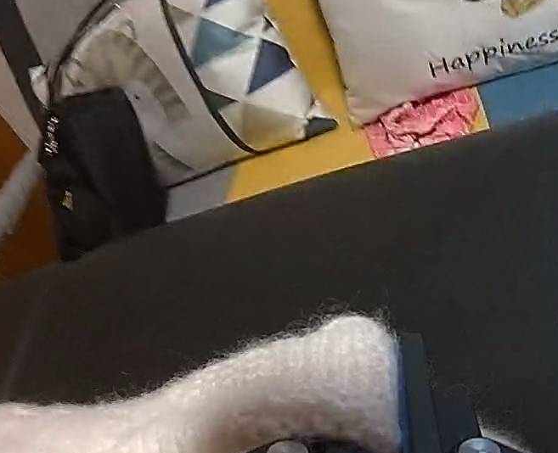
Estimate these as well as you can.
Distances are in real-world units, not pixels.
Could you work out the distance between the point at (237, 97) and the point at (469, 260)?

Looks like 54.8 centimeters.

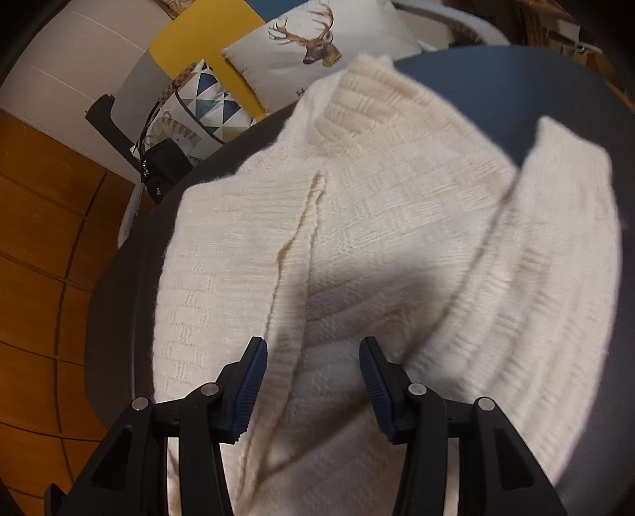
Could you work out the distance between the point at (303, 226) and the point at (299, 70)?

Looks like 60.3 centimeters.

